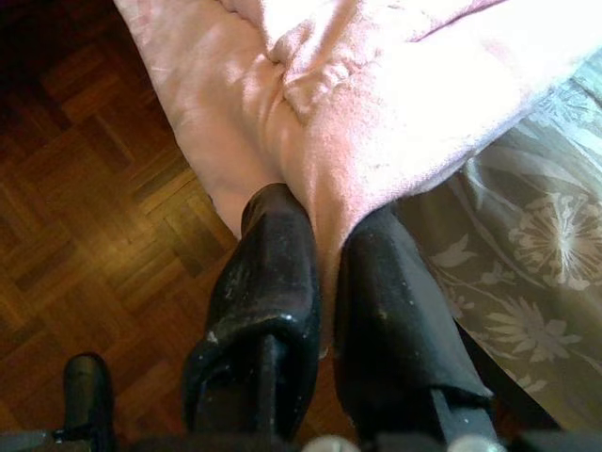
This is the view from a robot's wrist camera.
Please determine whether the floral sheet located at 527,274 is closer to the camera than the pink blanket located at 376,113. No.
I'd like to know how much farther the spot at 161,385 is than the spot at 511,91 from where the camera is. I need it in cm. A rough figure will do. 54 cm.
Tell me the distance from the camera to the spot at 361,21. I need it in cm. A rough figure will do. 9 cm.
